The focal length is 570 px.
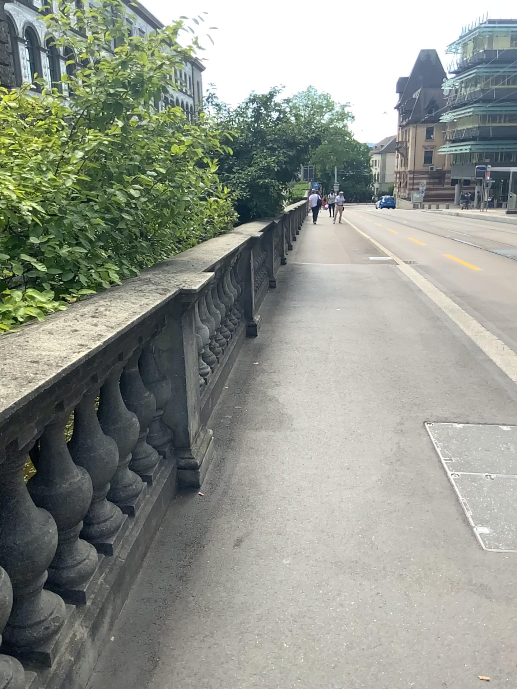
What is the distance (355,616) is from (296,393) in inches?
91.5

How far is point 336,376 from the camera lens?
4.59 meters

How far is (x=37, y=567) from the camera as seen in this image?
152 cm

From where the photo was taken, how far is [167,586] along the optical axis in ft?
7.15

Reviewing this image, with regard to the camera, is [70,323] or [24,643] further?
[70,323]

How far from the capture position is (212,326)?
162 inches

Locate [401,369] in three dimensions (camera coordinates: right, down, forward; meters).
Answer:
(1.19, 0.26, 4.72)

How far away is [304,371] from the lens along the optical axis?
15.5ft

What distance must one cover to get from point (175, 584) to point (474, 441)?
210cm

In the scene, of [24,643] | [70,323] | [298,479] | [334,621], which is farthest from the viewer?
[298,479]

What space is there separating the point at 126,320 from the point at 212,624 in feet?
3.60

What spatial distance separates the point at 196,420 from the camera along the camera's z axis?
3156mm

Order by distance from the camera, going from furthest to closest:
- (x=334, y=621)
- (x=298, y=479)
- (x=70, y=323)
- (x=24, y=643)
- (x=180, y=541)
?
(x=298, y=479) > (x=180, y=541) > (x=334, y=621) > (x=70, y=323) > (x=24, y=643)

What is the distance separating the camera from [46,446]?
1.72m

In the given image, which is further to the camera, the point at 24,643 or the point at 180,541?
the point at 180,541

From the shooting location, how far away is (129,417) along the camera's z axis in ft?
7.62

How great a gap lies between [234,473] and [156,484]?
0.70 m

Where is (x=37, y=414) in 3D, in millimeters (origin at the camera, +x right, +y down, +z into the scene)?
(-494, 174, 1286)

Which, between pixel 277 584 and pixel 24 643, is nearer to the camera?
pixel 24 643

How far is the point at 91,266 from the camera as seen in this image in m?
2.50

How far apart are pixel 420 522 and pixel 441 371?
220 centimetres

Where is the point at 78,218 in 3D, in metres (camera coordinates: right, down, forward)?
(-0.82, -0.54, 2.62)

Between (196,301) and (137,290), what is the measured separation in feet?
2.44
